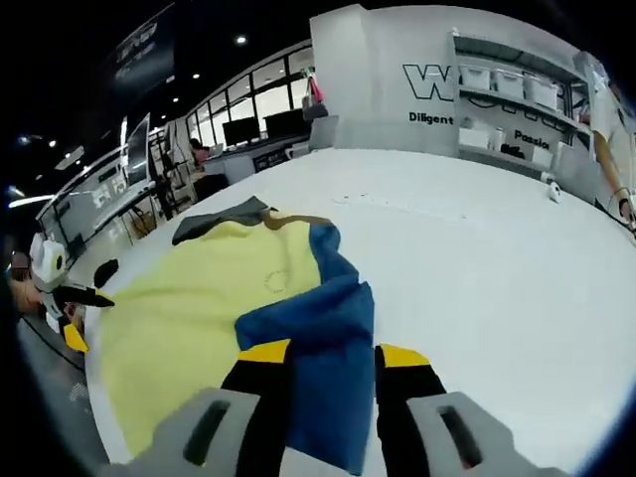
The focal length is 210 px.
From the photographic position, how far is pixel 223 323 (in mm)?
186

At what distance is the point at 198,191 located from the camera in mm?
2276

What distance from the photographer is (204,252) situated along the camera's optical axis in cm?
30.5

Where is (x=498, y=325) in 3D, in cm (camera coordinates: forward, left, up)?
(14.3, -16.0, -7.3)

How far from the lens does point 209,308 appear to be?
0.20m

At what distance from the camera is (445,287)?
19.6 cm

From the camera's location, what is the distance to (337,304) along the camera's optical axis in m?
0.17

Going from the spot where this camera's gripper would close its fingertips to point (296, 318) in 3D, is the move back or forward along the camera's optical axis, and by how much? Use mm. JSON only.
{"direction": "forward", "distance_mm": 26}

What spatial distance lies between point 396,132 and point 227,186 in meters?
2.07

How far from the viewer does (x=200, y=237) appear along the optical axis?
0.35m

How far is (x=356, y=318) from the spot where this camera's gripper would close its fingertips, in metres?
0.03

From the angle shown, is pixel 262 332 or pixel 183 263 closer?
pixel 262 332

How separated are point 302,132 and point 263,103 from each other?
181.7cm

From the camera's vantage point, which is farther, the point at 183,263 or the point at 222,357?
the point at 183,263

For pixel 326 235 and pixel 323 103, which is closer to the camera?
pixel 326 235

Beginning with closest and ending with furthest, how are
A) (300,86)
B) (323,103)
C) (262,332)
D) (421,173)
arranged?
(262,332), (421,173), (323,103), (300,86)

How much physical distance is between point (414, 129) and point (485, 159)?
127.1 cm

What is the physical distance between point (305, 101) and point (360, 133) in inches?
67.04

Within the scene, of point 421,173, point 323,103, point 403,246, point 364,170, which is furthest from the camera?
point 323,103

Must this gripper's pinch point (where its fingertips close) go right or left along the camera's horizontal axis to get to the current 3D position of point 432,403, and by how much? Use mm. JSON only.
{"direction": "right", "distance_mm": 23}

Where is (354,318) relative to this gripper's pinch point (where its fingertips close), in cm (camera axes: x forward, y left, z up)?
(2.6, -0.7, 0.2)

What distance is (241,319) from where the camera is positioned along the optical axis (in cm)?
15.7

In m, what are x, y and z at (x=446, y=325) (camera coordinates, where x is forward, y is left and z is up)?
(0.160, -0.105, -0.069)

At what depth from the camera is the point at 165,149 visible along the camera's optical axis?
2034mm

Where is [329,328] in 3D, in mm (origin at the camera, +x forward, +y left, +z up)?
(150, 1, -60)

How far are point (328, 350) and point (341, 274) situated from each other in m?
0.08

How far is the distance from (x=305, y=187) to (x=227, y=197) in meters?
0.25
